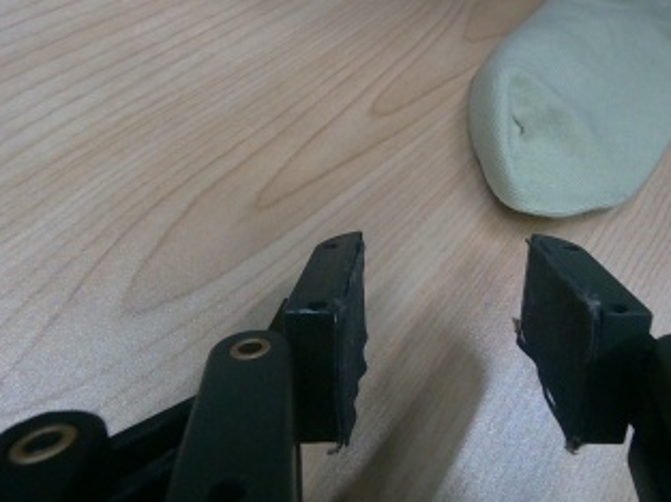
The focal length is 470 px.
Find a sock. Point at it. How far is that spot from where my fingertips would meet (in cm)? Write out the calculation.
Where the fingertips would meet: at (442, 288), depth ~ 11.4 cm
Sock: at (590, 82), depth ~ 17.3 cm
Ahead = object depth - fingertip depth = 17.3 - 11.4 = 5.9 cm
Right of the fingertips ~ 6.0 cm
Down from the fingertips ~ -7.3 cm
Total distance = sqrt(ahead**2 + right**2 + down**2) = sqrt(5.9**2 + 6.0**2 + (-7.3)**2) = 11.1 cm
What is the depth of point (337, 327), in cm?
7.1
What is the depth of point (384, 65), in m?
0.16
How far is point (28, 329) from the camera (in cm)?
9.5
